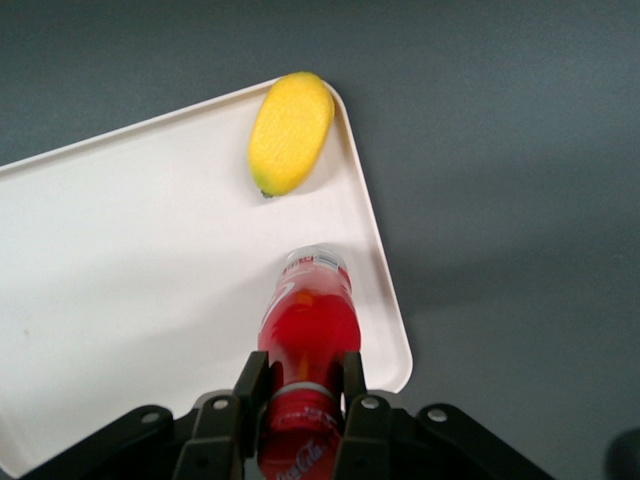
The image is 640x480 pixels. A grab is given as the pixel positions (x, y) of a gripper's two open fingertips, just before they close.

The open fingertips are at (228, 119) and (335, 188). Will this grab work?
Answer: Yes

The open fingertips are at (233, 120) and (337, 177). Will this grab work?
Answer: Yes

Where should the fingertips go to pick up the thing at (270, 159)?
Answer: [[245, 118], [333, 162]]

